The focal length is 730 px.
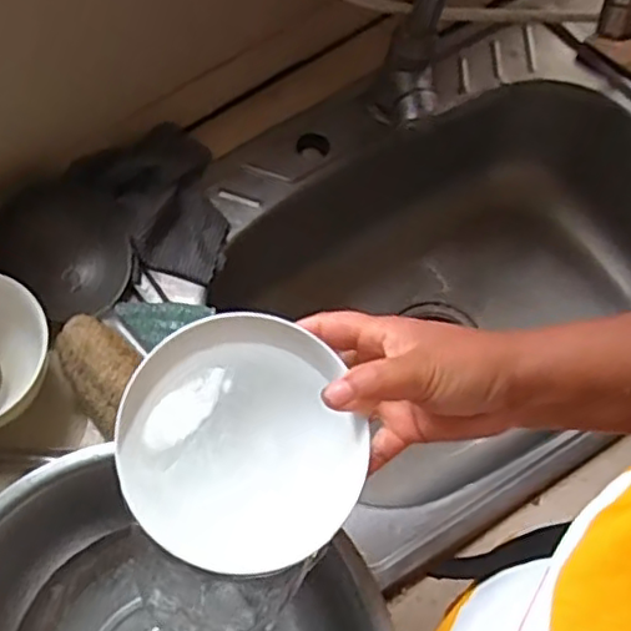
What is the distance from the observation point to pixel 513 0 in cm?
84.7

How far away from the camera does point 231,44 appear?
75.6cm

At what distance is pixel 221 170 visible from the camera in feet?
2.375

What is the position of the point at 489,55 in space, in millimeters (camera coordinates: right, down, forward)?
(169, -252, 812)

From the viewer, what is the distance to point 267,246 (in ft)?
2.474

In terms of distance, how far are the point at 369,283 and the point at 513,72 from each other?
0.249 m

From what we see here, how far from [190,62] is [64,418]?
372 millimetres

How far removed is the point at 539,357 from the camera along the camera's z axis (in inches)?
15.67

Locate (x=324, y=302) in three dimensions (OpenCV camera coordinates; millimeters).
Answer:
(7, -10, 844)

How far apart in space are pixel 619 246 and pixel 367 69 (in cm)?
31.7

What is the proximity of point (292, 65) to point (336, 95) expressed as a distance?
0.171 feet

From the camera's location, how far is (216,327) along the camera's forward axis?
397 mm

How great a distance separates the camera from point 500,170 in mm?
823

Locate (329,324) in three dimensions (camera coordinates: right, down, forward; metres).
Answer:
(0.007, 0.008, 0.432)

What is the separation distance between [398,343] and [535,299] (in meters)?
0.495

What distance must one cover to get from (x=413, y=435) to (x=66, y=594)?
0.965 ft

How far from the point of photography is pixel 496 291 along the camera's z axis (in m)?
0.877

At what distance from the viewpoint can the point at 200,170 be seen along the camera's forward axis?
0.702 m
